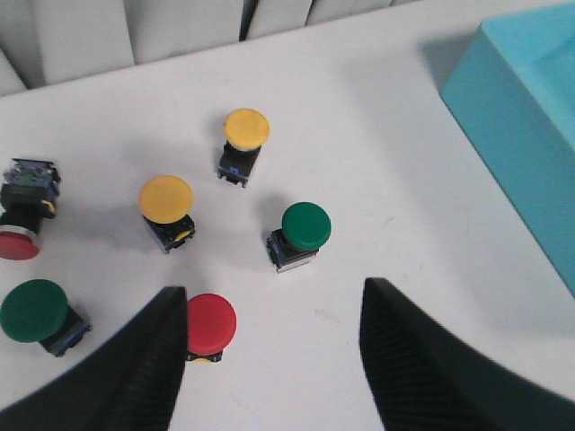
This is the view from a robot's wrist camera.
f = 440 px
Tell me the distance from the viewpoint to the yellow cap seen at (166, 197). (Unit: mm)
330 mm
Grasp planning: width of the yellow cap seen at (166, 197), in mm?
39 mm
the green-capped button seen at (306, 224) how wide
(Unit: mm)
38 mm
